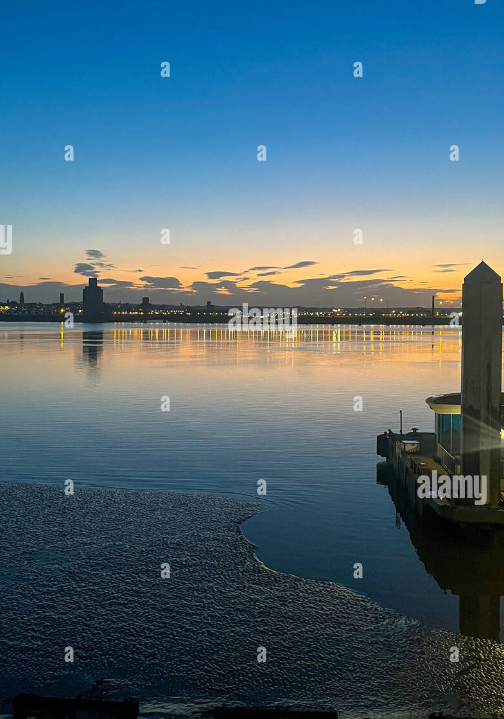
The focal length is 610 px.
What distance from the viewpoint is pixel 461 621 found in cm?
1335

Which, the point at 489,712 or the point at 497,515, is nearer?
the point at 489,712

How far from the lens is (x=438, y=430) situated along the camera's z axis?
2505 centimetres

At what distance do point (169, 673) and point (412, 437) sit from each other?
20.4 metres

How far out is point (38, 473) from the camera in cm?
2629

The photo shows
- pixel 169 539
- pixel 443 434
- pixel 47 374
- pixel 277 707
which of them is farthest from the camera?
pixel 47 374

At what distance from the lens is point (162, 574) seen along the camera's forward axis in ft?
49.2

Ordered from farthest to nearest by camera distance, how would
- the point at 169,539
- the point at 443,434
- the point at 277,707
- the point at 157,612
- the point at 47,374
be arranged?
the point at 47,374 → the point at 443,434 → the point at 169,539 → the point at 157,612 → the point at 277,707

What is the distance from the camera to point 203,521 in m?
19.5

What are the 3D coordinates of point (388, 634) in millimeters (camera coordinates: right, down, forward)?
(2777, 5606, 12397)

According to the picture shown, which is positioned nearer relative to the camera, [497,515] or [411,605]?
[411,605]

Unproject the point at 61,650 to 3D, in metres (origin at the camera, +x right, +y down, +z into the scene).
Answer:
(-3.56, 5.46, 11.52)

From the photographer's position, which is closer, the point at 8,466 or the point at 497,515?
the point at 497,515

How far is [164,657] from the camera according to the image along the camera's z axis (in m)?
11.3

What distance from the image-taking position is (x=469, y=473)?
1818cm

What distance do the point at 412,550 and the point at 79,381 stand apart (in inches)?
2106

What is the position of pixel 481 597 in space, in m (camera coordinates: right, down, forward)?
(5.59, 5.78, 14.74)

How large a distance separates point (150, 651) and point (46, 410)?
36113 millimetres

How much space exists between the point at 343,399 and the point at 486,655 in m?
39.6

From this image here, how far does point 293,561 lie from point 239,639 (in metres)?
4.54

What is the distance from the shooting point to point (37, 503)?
70.2ft

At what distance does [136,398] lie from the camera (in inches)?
2062

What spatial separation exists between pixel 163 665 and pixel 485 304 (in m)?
12.8
